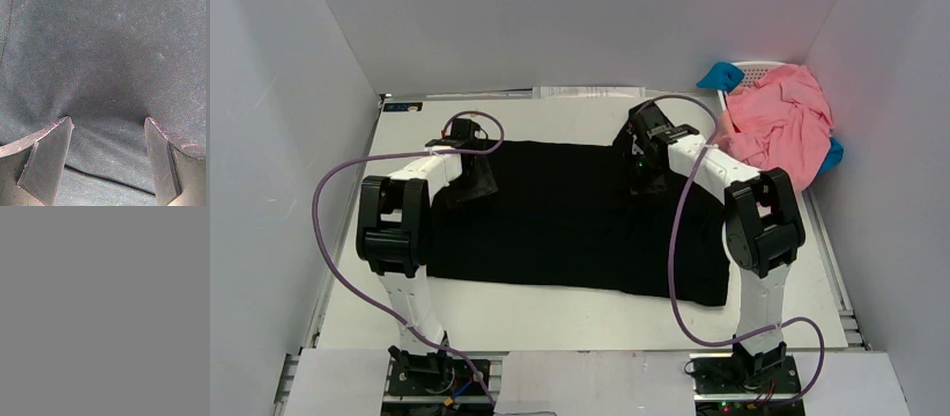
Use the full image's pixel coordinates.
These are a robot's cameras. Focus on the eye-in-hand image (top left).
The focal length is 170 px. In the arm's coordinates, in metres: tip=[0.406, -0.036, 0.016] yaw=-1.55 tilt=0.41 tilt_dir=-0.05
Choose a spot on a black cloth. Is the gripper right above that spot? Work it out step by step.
Black cloth: at (121, 59)
Spot straight below the gripper: (107, 120)
Offset right in the picture ≈ 0.011 m
Offset up in the picture ≈ 0.054 m
Picture right, in the arm's axes = (cos(yaw), sin(yaw)) = (cos(-1.55), sin(-1.55)) = (0.021, -1.000)
Picture up, in the arm's axes = (-sin(yaw), cos(yaw)) = (1.000, 0.021)
Move = offset right · picture right + offset up · picture up = 0.011 · (0.021, -1.000) + 0.054 · (1.000, 0.021) = (0.054, -0.010) m
New position = tip + move = (0.406, -0.036) + (0.054, -0.010) = (0.460, -0.046) m
Length of the move = √(0.054² + (-0.010)²) = 0.055 m
Lined up (within 0.02 m)? 0.055 ≥ 0.02, so no
